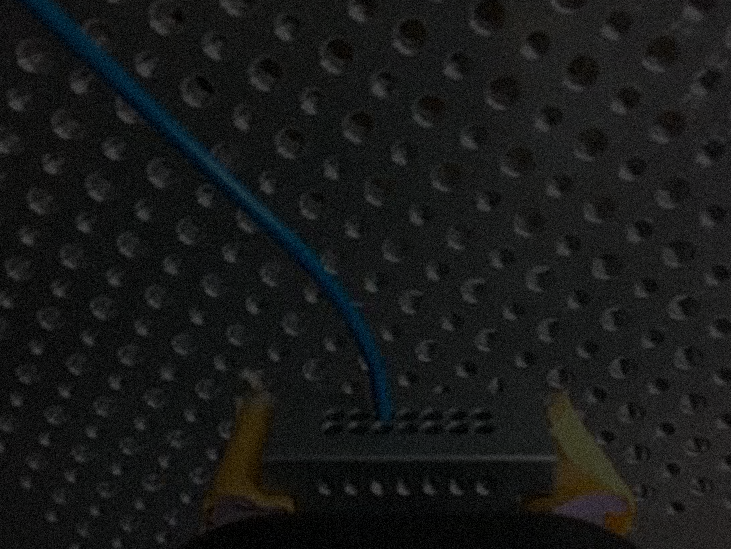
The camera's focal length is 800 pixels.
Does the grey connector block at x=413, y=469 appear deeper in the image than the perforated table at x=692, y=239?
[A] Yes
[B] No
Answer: B
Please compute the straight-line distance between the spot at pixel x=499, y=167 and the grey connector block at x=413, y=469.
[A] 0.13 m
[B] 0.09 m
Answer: A
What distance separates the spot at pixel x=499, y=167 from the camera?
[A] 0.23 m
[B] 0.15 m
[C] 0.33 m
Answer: A
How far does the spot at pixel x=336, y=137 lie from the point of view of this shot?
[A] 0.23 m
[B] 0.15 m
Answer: A
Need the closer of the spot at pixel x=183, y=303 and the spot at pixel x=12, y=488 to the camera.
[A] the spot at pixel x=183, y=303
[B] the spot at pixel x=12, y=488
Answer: A
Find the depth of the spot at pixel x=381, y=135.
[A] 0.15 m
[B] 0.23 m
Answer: B
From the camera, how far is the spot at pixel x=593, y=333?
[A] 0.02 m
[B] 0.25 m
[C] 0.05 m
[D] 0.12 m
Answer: B
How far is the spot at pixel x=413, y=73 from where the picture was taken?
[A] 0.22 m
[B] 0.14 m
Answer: A
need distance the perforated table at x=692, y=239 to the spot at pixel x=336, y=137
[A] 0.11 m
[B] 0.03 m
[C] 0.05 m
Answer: A
